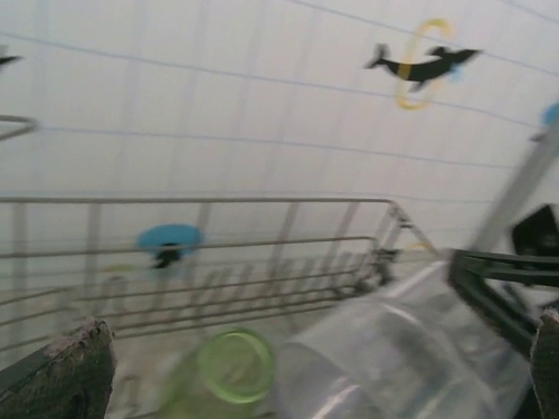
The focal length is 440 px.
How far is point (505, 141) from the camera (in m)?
0.769
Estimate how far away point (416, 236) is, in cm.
82.5
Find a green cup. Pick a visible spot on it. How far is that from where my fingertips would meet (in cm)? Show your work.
Where the fingertips would meet: pixel (324, 342), depth: about 9.6 cm
Green cup: pixel (225, 380), depth: about 34.6 cm
Forward = object depth - fingertip depth = 34.6 - 9.6 = 25.0 cm
Right of the fingertips: about -7.5 cm
Down from the fingertips: about 11.7 cm
Distance = sqrt(forward^2 + right^2 + down^2) = sqrt(25.0^2 + (-7.5)^2 + 11.7^2) = 28.6 cm
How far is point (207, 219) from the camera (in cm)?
60.3
